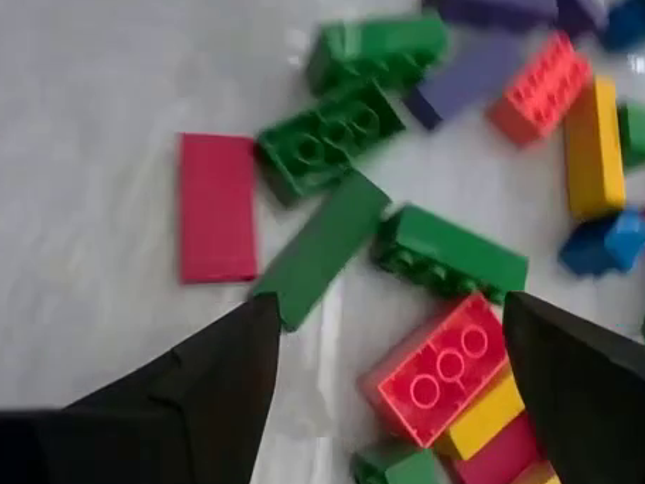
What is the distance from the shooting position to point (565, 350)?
0.255 ft

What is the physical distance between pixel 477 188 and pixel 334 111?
0.090 meters

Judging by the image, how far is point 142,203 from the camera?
19.2 centimetres

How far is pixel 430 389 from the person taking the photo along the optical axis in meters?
0.191

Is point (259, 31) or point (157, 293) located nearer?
point (157, 293)

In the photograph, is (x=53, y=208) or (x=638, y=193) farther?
(x=638, y=193)

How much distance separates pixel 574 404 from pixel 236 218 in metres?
0.143

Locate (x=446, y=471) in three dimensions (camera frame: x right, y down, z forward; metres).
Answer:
(0.055, 0.102, 0.199)

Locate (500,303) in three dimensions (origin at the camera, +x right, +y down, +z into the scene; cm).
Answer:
(8.1, 2.8, 20.5)

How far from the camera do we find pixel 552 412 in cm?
8.2

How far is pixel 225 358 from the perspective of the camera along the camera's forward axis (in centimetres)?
7.4

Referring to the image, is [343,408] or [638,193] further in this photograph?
[638,193]

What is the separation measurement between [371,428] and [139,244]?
0.124 meters

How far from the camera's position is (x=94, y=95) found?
0.646ft

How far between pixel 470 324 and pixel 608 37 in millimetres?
228

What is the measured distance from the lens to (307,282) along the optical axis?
193 millimetres

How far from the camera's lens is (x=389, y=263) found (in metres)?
0.200

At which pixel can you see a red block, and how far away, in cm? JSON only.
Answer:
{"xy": [442, 365], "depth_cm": 19.8}
